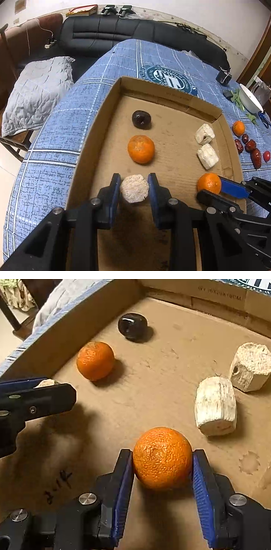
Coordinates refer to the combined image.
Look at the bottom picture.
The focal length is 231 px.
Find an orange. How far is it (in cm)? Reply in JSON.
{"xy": [162, 458], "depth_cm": 10.5}
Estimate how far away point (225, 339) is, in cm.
18.2
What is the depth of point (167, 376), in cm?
17.0
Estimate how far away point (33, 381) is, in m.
0.153
